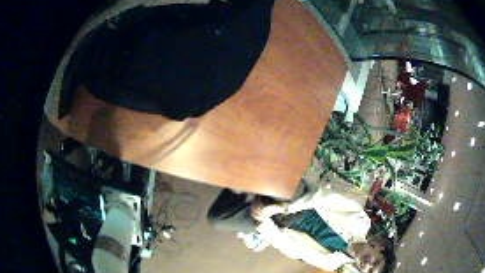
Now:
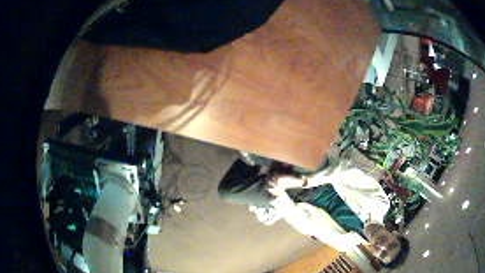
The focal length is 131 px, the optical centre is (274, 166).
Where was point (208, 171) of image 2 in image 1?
[196, 199]
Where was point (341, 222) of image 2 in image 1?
[325, 244]
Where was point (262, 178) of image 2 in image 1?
[248, 206]
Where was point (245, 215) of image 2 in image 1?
[234, 243]
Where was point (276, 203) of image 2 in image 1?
[262, 229]
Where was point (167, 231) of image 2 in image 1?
[158, 258]
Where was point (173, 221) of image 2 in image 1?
[163, 248]
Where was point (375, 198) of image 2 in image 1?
[355, 218]
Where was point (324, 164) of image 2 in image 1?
[302, 191]
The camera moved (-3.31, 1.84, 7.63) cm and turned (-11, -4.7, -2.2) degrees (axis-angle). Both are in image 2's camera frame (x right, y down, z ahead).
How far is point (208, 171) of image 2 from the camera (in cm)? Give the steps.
Same point in image 1: (196, 199)
Lens distortion: too large to triangulate
Estimated depth: about 107.0 cm
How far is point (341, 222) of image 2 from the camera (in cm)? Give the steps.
Same point in image 1: (325, 244)
Lens distortion: too large to triangulate
Estimated depth: about 65.4 cm
